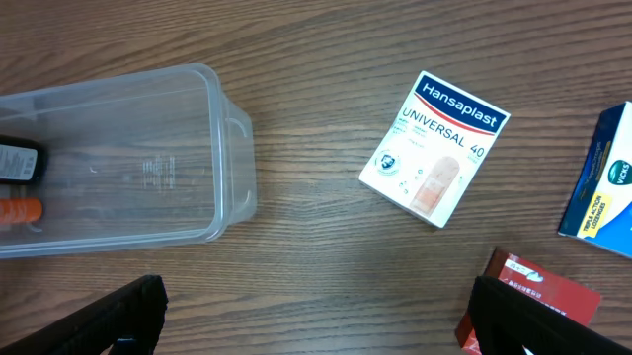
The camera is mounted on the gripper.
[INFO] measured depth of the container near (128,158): 355 millimetres.
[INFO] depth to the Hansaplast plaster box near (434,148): 257 millimetres.
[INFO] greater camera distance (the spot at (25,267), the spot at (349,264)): The spot at (25,267).
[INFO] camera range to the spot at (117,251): 350 millimetres.
